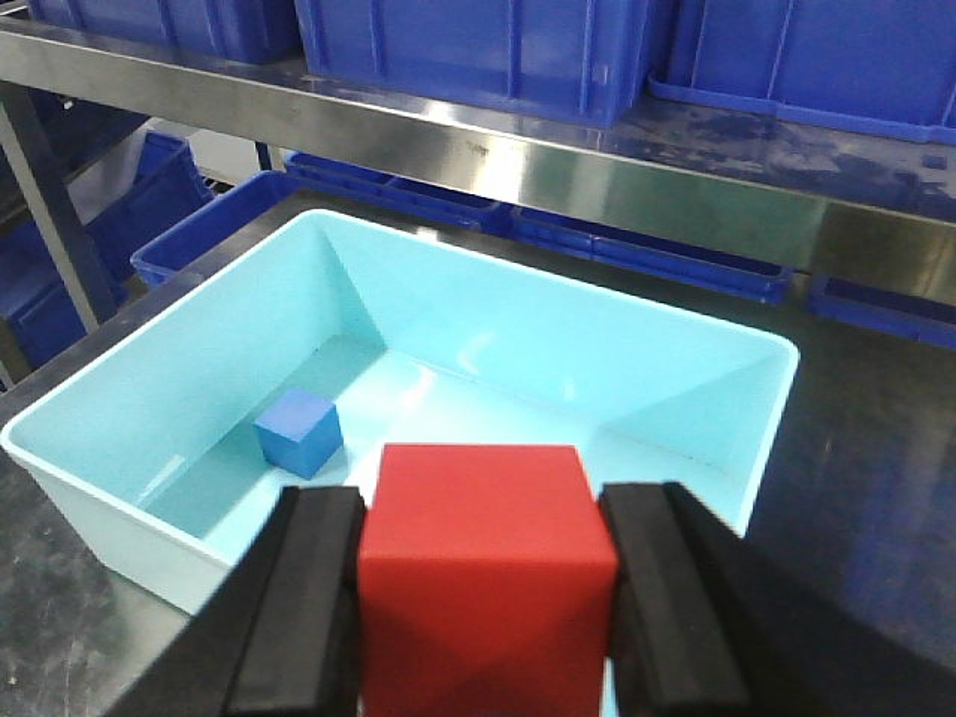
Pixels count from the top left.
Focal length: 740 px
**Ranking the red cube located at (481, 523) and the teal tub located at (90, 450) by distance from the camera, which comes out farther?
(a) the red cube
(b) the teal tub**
b

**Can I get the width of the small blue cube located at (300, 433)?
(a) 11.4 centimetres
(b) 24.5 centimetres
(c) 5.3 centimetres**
c

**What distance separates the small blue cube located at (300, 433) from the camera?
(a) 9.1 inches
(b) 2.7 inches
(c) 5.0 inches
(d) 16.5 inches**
d

